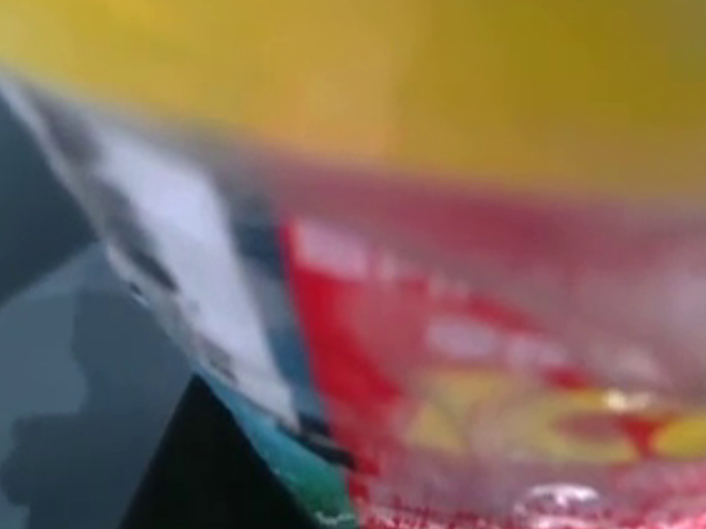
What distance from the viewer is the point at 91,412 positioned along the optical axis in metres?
0.23

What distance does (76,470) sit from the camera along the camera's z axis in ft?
0.71

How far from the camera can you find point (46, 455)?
218mm

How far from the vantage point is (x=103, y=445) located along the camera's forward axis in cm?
22.1

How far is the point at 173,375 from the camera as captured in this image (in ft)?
0.77

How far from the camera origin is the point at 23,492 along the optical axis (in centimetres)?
21.3

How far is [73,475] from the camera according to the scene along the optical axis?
216mm

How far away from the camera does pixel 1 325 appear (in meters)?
0.23
